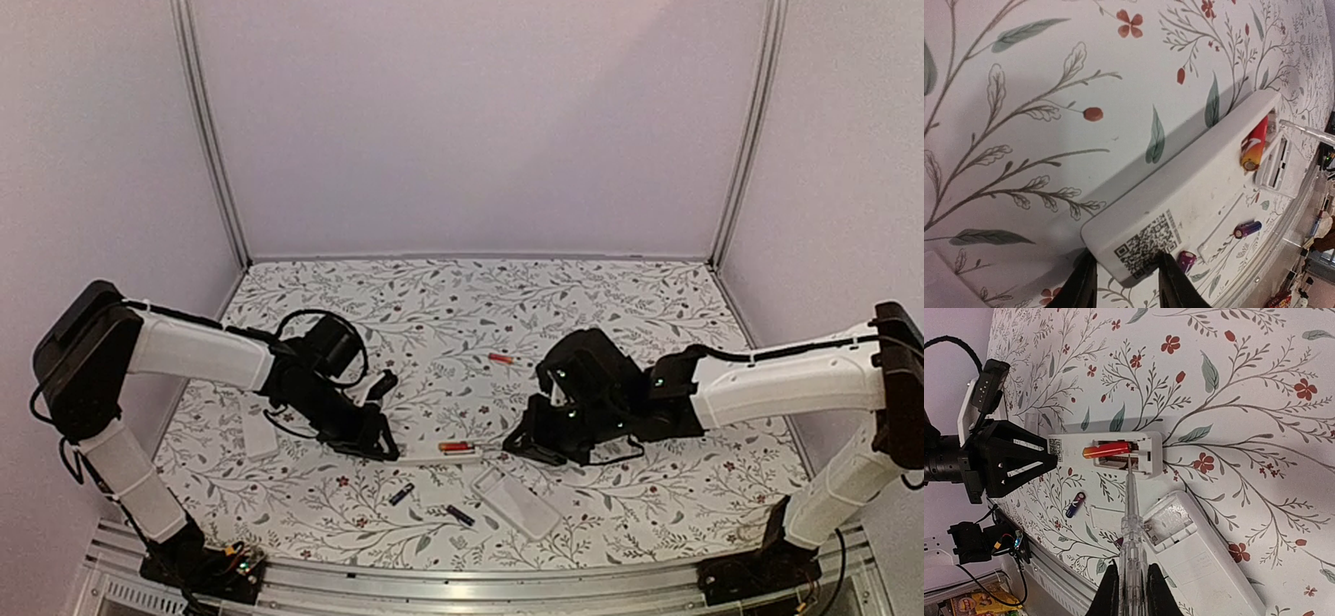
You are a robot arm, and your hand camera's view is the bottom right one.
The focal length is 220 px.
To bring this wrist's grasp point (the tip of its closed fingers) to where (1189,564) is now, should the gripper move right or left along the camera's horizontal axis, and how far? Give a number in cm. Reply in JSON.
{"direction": "right", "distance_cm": 4.3}

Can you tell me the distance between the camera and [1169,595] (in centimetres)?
6.1

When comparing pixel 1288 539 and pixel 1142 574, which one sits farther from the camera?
pixel 1288 539

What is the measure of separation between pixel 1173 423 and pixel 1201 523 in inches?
3.03

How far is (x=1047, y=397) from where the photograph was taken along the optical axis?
27.3 cm

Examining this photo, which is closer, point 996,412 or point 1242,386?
point 1242,386

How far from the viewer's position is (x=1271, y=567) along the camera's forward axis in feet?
0.408

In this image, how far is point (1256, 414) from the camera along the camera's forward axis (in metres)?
0.124

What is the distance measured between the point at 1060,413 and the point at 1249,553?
0.804ft

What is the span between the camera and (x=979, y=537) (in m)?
0.369

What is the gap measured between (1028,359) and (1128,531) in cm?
33.4

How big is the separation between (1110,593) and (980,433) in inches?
8.77

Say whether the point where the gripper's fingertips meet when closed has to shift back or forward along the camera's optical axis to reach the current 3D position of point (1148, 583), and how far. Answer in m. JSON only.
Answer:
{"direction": "back", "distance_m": 0.019}

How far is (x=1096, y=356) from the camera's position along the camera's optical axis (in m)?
0.207

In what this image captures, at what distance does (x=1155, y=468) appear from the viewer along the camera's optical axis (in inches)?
6.44

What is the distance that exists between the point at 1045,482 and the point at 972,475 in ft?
0.422

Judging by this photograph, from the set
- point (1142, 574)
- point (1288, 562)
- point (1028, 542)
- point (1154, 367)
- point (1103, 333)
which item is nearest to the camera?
point (1142, 574)

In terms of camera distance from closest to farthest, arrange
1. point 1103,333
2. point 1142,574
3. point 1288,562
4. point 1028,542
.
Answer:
point 1142,574 → point 1288,562 → point 1103,333 → point 1028,542

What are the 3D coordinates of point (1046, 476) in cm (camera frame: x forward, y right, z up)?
(29.8, -12.0, -2.2)

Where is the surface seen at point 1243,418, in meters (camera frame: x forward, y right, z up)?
(0.130, 0.074, 0.028)

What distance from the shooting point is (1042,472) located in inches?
9.10

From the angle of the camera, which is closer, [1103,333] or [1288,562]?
[1288,562]

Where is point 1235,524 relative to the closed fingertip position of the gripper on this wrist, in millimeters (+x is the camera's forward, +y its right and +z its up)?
(48, 74, 7)

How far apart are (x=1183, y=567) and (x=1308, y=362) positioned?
169 mm

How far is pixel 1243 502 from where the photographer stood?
0.137m

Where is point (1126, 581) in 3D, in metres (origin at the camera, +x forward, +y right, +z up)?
(0.075, -0.002, -0.046)

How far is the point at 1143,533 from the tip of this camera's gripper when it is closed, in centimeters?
8.6
